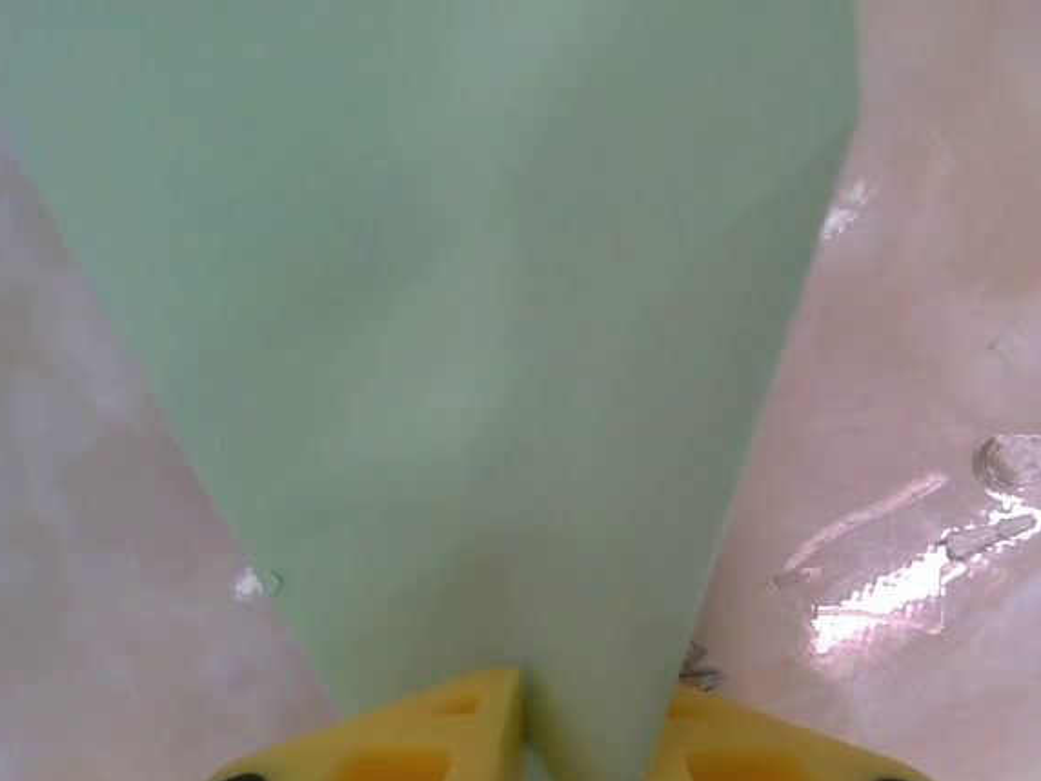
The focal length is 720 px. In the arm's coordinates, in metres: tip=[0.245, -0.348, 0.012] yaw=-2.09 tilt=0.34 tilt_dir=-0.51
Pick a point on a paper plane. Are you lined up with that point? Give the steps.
Paper plane: at (486, 328)
Spot straight below the gripper: (571, 704)
Error right in the picture ≈ -0.011 m
Error up in the picture ≈ 0.048 m
Picture right, in the arm's axes = (cos(yaw), sin(yaw)) = (cos(-2.09), sin(-2.09)) = (-0.496, -0.868)
Picture up, in the arm's axes = (-sin(yaw), cos(yaw)) = (0.868, -0.496)
Move = error right · picture right + error up · picture up = -0.011 · (-0.496, -0.868) + 0.048 · (0.868, -0.496) = (0.047, -0.014) m
New position = tip + move = (0.245, -0.348) + (0.047, -0.014) = (0.292, -0.362) m
Distance to move = √(0.047² + (-0.014)²) = 0.049 m
Lined up (within 0.02 m)? 0.049 ≥ 0.02, so no
